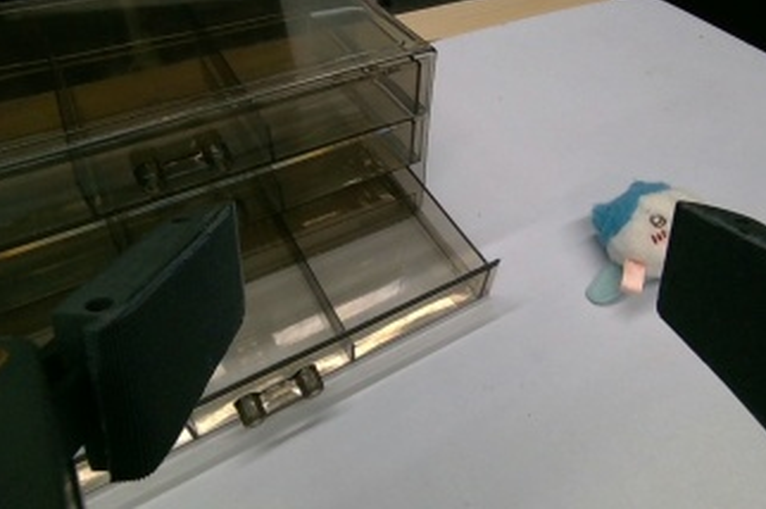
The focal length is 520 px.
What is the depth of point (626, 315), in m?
0.266
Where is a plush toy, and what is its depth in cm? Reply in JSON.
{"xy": [631, 217], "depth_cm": 27.2}
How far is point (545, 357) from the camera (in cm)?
24.6
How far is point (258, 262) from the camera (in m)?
0.271
